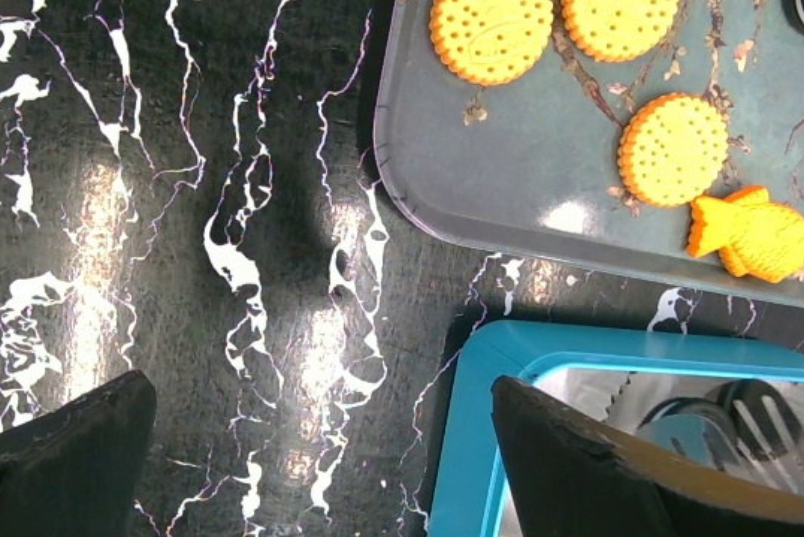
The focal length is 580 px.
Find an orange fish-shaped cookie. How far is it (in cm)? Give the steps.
Pixel: (761, 237)
Endpoints: (745, 274), (754, 185)
Size in the image = sqrt((754 - 745)^2 + (274 - 185)^2) = 89 px
Real size ≈ 4.1 cm
Distance = focal length * real size / size in the image = 580 * 4.1 / 89 = 26.7 cm
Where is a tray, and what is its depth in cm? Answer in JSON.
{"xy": [516, 181], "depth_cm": 25.4}
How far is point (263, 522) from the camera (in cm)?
28.0
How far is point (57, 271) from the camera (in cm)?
23.7
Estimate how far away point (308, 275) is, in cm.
25.4
